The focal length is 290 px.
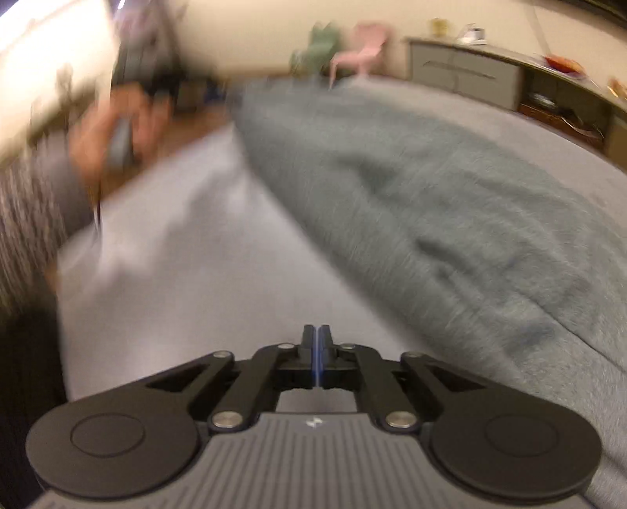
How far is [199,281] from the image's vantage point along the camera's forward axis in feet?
0.78

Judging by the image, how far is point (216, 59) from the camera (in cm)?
305.4

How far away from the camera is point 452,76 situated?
3.824 feet

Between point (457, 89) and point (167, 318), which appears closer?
point (167, 318)

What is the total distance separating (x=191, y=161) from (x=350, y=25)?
221.5cm

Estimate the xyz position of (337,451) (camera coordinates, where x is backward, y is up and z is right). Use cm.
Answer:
(-5.1, -3.6, 0.5)

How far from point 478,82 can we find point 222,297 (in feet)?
5.16

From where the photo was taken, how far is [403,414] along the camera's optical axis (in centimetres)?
5.8

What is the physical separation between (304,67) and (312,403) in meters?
2.53

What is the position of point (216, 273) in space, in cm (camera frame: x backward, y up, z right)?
(-24.1, -0.2, -8.1)

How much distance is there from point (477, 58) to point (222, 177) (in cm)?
144.9

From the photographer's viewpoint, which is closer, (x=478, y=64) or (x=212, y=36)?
(x=478, y=64)

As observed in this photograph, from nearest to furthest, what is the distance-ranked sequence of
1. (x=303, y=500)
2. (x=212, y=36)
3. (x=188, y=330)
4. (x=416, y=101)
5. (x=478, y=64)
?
(x=303, y=500)
(x=188, y=330)
(x=416, y=101)
(x=478, y=64)
(x=212, y=36)

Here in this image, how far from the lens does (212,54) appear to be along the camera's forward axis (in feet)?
9.91

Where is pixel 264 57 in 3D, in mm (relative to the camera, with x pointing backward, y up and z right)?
(-2514, 2273, -500)

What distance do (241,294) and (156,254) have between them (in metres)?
0.12

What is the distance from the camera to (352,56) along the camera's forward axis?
1629 millimetres

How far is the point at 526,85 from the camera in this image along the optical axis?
953 millimetres

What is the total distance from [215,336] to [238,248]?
89 millimetres

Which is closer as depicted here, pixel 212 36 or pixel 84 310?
pixel 84 310

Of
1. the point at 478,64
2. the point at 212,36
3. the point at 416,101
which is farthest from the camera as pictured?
the point at 212,36

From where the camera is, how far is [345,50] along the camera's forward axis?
1.90 meters

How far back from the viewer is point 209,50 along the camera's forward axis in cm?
300.5
